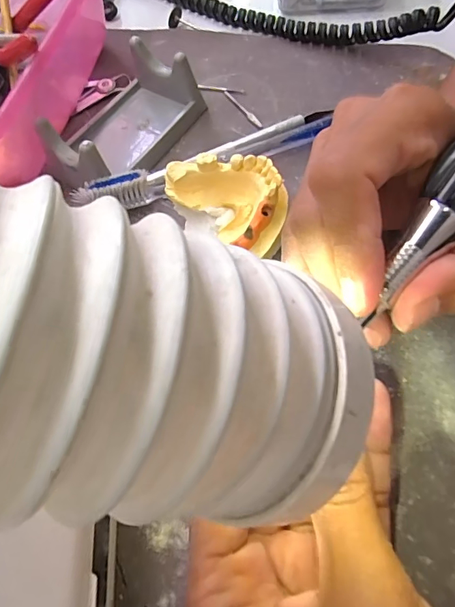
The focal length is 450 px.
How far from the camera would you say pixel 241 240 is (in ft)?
0.70

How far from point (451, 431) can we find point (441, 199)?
10.6 centimetres

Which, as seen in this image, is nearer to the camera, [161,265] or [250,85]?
[161,265]

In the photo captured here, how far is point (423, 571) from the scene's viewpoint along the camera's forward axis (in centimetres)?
18.1

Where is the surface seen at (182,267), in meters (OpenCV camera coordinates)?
(-0.007, -0.007, 0.076)

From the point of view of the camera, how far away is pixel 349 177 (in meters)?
0.13

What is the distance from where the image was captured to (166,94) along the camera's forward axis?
28.8 cm

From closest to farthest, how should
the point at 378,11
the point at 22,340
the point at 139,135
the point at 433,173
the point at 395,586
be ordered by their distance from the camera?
the point at 22,340
the point at 395,586
the point at 433,173
the point at 139,135
the point at 378,11

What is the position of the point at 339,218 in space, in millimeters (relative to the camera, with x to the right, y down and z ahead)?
(35, -27, 135)

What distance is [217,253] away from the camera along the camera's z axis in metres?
0.09

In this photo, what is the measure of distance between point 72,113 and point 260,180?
0.535ft

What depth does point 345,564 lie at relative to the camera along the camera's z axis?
12.3 centimetres

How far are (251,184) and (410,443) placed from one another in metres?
0.14

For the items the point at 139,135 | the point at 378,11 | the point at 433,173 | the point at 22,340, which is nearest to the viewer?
the point at 22,340

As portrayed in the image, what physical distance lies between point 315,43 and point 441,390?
0.25m

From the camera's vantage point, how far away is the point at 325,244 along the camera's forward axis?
147mm

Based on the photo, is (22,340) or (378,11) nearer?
(22,340)

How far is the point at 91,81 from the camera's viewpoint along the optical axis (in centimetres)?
30.7

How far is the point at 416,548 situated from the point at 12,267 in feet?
0.60

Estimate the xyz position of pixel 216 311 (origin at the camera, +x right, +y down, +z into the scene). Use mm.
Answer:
(-2, 1, 81)

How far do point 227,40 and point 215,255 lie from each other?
297 millimetres

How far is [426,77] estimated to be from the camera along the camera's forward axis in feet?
0.93

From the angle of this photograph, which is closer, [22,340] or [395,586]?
[22,340]
